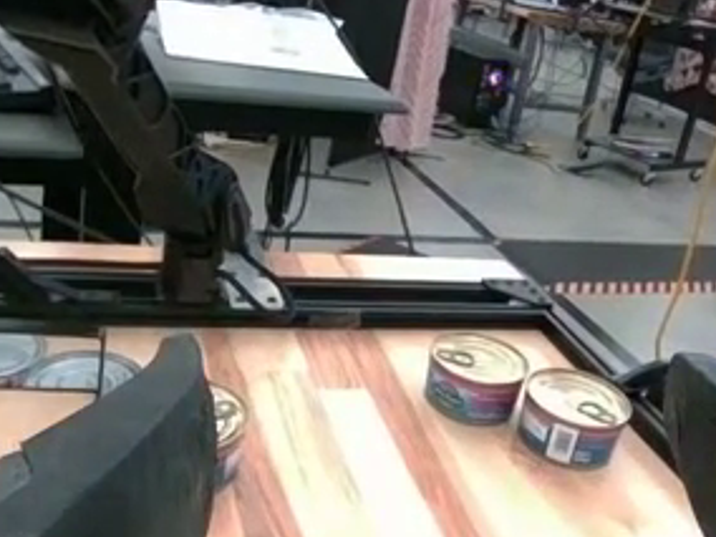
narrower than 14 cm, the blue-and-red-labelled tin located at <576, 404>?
yes

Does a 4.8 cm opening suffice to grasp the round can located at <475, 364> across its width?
no

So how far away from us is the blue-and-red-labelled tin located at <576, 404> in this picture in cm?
65.9 cm

